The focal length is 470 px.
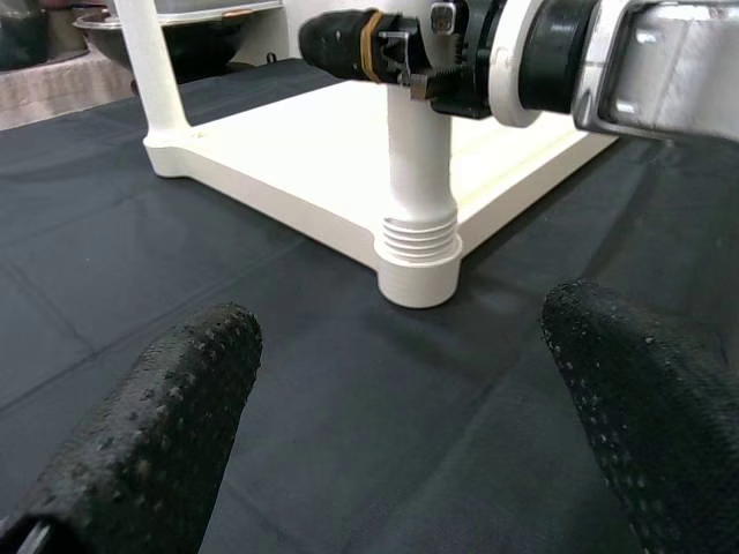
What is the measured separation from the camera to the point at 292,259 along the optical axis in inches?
12.77

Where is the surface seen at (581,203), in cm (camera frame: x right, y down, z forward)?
(17.0, -5.9, 38.0)

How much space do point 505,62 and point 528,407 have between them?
149 millimetres

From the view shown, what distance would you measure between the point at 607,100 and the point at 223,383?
0.548 feet

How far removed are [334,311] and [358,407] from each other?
0.238ft

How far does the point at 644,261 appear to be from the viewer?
309 mm

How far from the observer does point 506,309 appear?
0.270m

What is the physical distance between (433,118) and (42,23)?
1.142 metres

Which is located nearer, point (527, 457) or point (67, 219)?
point (527, 457)

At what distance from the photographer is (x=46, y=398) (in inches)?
9.02

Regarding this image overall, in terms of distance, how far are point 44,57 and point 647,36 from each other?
4.022ft

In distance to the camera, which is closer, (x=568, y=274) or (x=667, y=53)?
(x=667, y=53)

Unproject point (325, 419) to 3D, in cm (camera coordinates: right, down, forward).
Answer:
(-2.2, 6.5, 21.4)

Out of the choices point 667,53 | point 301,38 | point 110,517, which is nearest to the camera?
point 110,517

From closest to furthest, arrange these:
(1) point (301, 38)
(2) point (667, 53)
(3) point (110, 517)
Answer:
(3) point (110, 517) < (2) point (667, 53) < (1) point (301, 38)

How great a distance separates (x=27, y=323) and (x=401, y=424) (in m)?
0.232

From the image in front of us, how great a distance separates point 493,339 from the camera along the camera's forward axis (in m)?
0.251

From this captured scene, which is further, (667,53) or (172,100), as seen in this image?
(172,100)

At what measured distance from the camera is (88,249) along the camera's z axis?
34.5 cm

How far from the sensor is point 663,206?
0.373 m

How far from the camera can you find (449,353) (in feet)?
0.803

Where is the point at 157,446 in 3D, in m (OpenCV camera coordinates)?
(-0.029, 0.023, 0.062)

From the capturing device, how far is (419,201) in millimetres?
256
